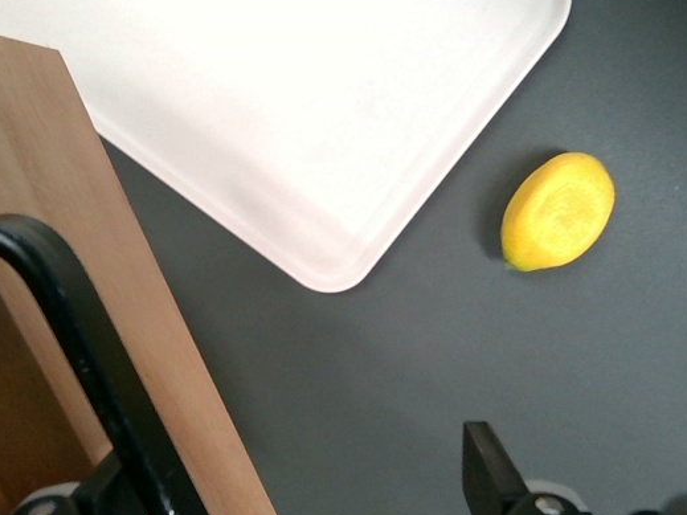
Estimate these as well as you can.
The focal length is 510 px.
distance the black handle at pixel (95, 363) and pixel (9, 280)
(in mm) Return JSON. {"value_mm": 63}
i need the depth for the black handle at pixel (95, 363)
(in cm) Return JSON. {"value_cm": 10.7}
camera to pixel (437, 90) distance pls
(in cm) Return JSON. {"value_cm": 34.5}
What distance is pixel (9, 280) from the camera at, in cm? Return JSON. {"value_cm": 14.7}
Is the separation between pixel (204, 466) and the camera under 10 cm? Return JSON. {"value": false}
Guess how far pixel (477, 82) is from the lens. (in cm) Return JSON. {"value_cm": 34.1}
